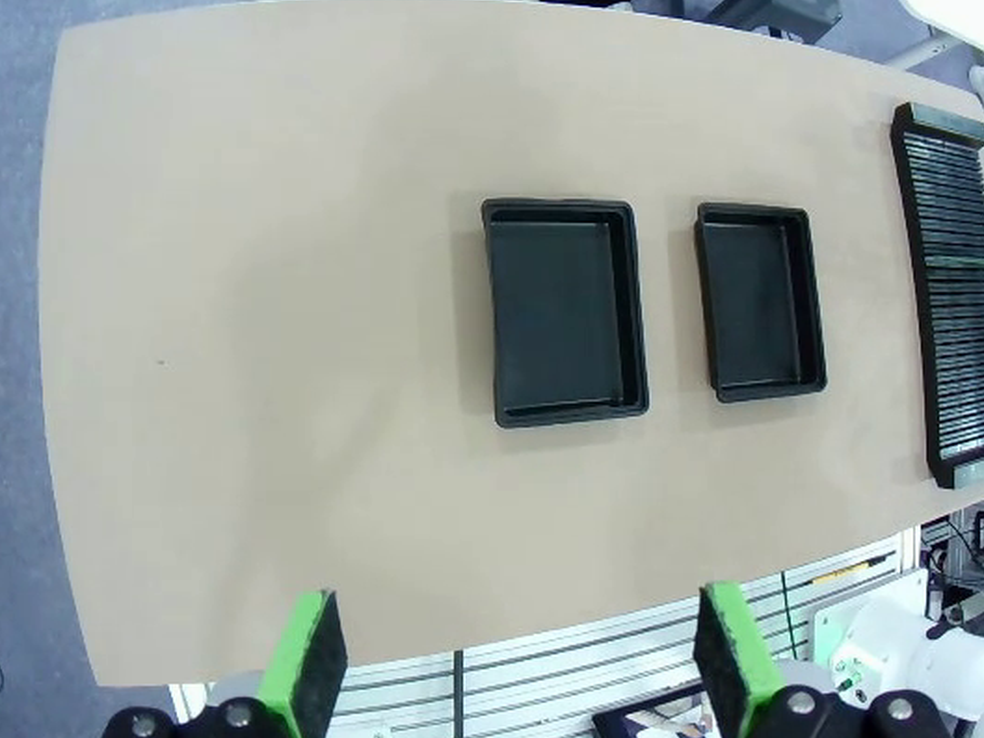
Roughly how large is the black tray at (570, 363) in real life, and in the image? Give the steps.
True size ≈ 19.0 cm
Edge pixels: (558, 201), (572, 421)
Size in pixels = √((572 - 558)² + (421 - 201)²) = 220 px
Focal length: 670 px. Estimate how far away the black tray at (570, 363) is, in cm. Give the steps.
Depth = focal length · true size / size in pixels = 670 · 19.0 / 220 = 57.9 cm
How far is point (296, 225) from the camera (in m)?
0.521
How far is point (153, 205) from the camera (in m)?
0.484
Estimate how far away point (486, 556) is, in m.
0.572
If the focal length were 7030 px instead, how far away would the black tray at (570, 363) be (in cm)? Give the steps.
Depth = focal length · true size / size in pixels = 7030 · 19.0 / 220 = 607.1 cm
